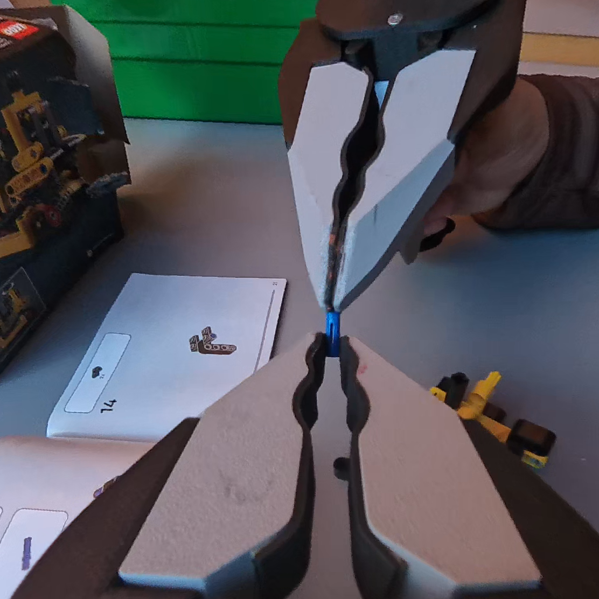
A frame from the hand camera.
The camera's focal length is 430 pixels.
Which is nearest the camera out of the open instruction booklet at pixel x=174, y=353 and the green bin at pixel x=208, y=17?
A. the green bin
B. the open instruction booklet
B.
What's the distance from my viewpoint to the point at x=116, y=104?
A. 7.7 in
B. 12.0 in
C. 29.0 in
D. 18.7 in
B.
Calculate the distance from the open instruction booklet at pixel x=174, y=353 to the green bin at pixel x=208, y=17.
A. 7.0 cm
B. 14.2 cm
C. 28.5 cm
C.
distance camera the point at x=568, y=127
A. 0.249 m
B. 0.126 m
A.
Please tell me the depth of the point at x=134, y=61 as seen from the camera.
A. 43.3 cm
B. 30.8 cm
A.
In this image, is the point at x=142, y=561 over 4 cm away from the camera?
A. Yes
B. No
A.
